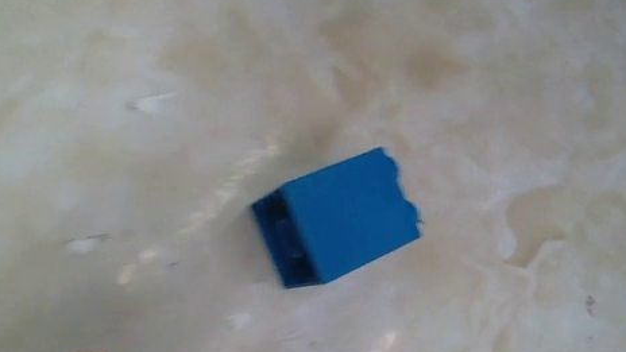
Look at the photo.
From end to end, how long is the blue lego at (342, 216)?
a: 2.1 centimetres b: 4.8 centimetres c: 7.3 centimetres d: 3.2 centimetres
b
What's the depth of the blue lego at (342, 216) in this frame?
a: 31.5 centimetres b: 60.9 centimetres c: 16.3 centimetres
c
Wider than 6.9 centimetres? I mean the blue lego at (342, 216).
a: Yes b: No
b
